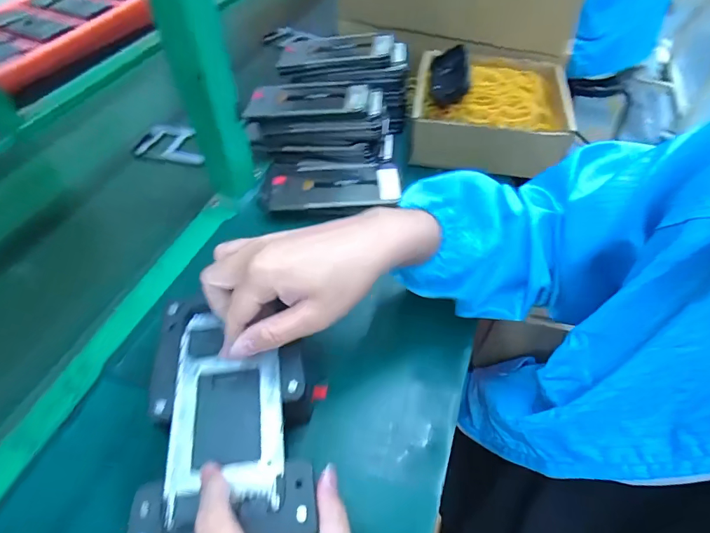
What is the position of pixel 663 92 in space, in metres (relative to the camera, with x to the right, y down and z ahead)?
(1.544, -0.869, 2.033)

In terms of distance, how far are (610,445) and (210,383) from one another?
0.28 m

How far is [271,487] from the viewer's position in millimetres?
258

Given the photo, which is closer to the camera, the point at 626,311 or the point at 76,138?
the point at 626,311

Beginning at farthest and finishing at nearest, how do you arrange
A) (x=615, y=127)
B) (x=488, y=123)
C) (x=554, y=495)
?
(x=615, y=127) > (x=488, y=123) > (x=554, y=495)

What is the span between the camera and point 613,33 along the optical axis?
116.9 centimetres

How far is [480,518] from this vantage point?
44.1cm

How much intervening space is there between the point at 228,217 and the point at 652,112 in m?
2.45

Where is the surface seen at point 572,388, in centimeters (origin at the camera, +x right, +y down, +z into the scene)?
(15.9, 8.9, 29.7)

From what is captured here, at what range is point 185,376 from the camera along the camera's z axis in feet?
0.99

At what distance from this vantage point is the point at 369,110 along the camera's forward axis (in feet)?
1.65

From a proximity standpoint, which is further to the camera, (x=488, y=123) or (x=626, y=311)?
(x=488, y=123)

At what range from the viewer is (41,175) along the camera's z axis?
1.854 feet

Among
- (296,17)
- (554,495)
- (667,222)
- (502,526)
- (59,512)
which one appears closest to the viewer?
(667,222)

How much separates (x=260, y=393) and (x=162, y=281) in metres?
0.20

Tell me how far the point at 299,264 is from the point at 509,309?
0.21 metres

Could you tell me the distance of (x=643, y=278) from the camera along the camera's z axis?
23.8 centimetres

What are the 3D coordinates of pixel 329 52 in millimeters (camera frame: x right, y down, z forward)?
(-36, -295, 561)

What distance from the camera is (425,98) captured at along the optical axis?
21.63 inches

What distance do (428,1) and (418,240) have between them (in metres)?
0.54

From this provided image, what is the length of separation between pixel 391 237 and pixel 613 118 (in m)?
1.96

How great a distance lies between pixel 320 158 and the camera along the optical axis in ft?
1.75
